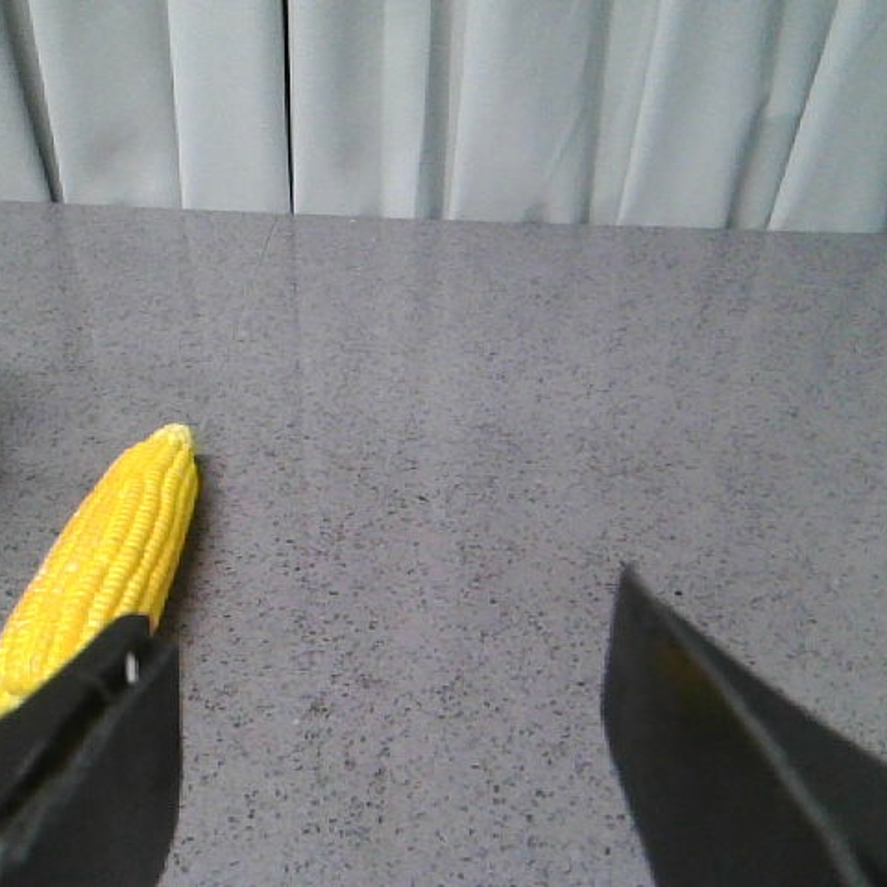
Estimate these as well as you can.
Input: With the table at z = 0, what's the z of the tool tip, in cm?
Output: The fingertips are 20.0 centimetres off the table.
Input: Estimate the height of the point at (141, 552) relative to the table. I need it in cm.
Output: Relative to the table, the height of the point at (141, 552) is 4.0 centimetres.
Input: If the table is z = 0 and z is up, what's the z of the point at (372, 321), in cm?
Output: Measured up from the table, the point at (372, 321) is at 0.0 centimetres.
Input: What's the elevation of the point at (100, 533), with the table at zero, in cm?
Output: Relative to the table, the height of the point at (100, 533) is 4.6 centimetres.
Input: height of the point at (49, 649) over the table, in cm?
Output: Measured up from the table, the point at (49, 649) is at 4.6 centimetres.
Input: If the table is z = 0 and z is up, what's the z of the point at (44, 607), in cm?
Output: Measured up from the table, the point at (44, 607) is at 4.8 centimetres.
